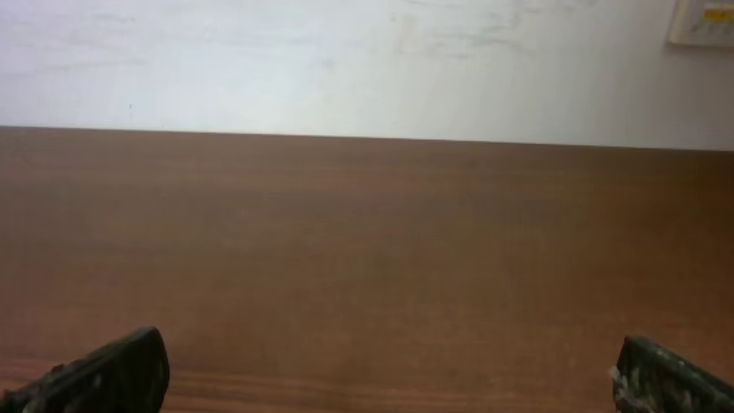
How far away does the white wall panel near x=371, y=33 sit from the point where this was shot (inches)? 21.9 in
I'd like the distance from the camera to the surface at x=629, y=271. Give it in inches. 15.2 in
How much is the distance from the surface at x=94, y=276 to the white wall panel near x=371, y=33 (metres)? 0.389 m
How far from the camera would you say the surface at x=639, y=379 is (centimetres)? 8.4 cm
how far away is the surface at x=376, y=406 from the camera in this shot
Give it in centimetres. 28.1 cm
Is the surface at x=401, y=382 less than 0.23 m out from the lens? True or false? false
